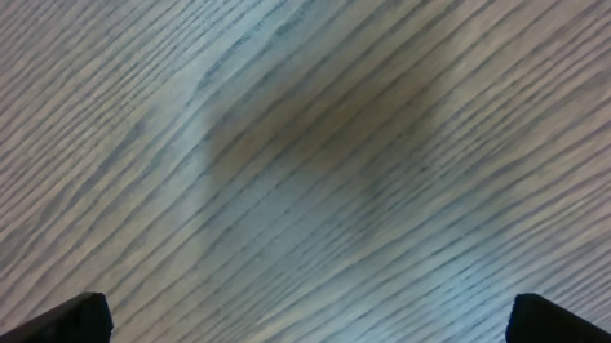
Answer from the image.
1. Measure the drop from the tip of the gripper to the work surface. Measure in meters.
0.115
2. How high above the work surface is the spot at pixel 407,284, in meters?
0.000
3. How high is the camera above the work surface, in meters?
0.199
